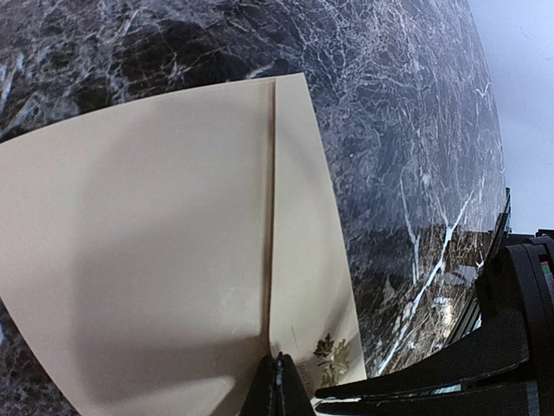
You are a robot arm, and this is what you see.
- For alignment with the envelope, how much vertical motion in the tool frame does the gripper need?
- 4.8 cm up.
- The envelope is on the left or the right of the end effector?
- Left.
